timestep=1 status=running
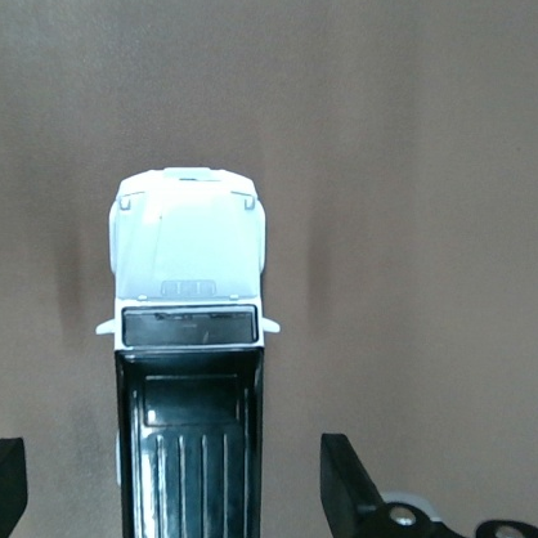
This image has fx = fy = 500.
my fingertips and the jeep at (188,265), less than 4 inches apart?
yes

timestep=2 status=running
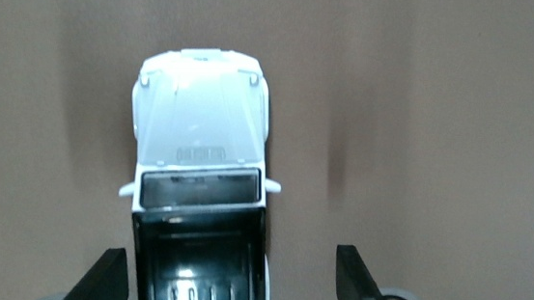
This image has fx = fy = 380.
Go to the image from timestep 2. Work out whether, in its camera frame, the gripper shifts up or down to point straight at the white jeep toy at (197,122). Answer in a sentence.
To aim directly at the white jeep toy at (197,122), the end effector must shift, in its own camera frame, up.

